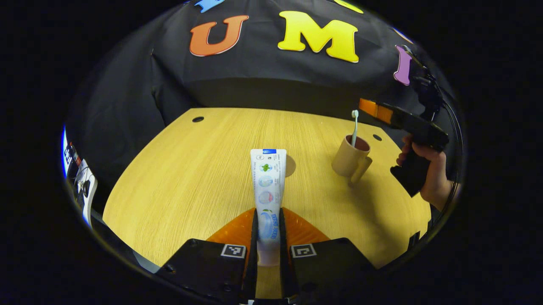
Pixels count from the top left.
Ranking the toothpaste located at (267, 186) and the round brown coaster located at (291, 165) by depth, the farther comes out as the round brown coaster.
Ranking the spot at pixel (285, 257) and the cup located at (350, 159) by depth, the farther comes out as the cup located at (350, 159).
Ranking the spot at pixel (261, 159) and the spot at pixel (370, 182) by depth, the farther comes out as the spot at pixel (370, 182).
Ranking the spot at pixel (198, 70) and the spot at pixel (375, 189) by depth, the farther comes out as the spot at pixel (198, 70).
